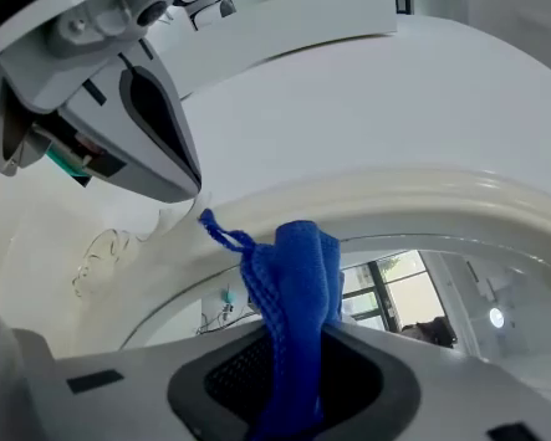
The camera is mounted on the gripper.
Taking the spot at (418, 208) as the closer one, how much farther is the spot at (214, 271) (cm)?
6.5cm.
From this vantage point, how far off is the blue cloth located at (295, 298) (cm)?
8.5cm.
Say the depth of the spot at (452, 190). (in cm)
9.3cm.
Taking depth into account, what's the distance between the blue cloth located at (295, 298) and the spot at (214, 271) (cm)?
10.3cm.
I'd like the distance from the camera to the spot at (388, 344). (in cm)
5.8cm.
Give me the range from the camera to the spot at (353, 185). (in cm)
12.6cm.
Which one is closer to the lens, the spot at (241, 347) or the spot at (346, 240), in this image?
The spot at (241, 347).
